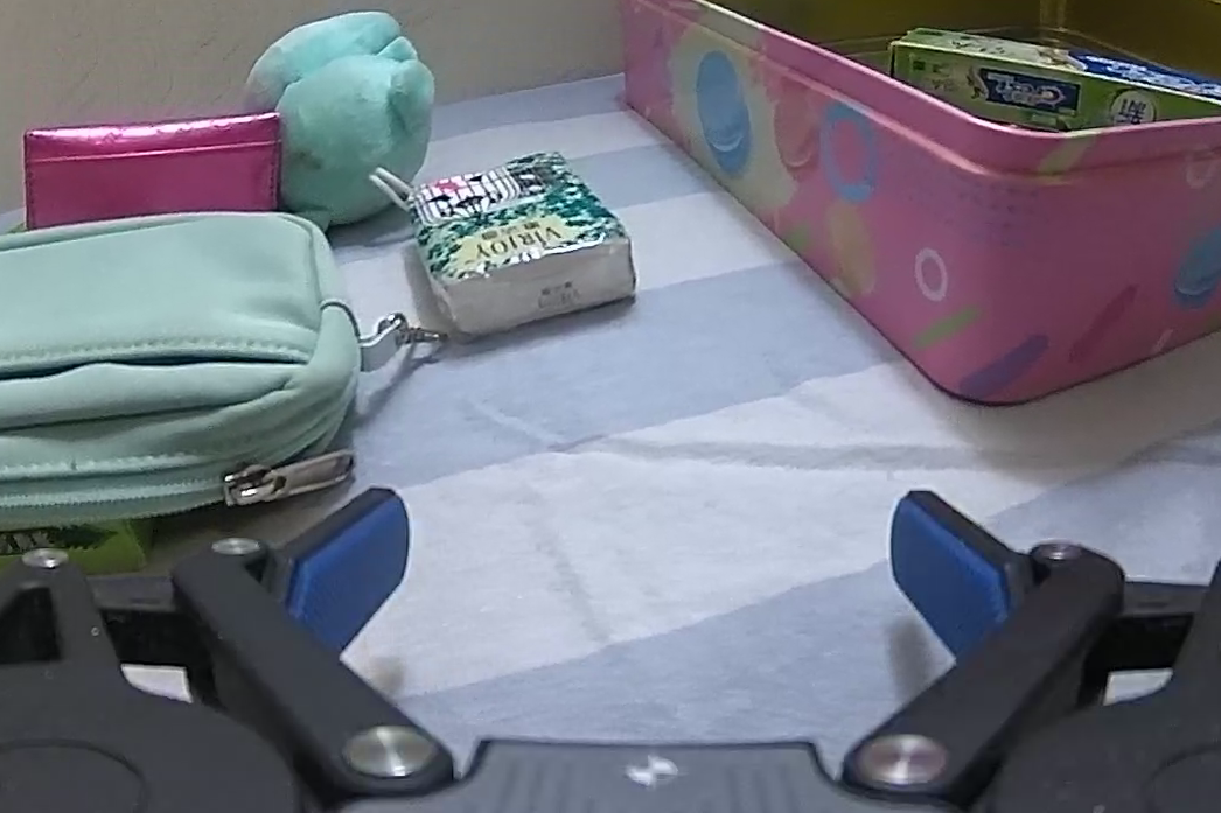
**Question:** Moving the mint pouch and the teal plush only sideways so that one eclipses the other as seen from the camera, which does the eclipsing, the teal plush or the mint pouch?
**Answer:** the mint pouch

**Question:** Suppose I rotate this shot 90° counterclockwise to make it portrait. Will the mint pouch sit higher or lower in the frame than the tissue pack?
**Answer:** lower

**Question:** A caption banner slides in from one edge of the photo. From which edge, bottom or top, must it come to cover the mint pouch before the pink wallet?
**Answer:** bottom

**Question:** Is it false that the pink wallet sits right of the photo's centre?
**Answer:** yes

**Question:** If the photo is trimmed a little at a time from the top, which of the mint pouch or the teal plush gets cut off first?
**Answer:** the teal plush

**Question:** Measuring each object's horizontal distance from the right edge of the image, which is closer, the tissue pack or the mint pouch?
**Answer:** the tissue pack

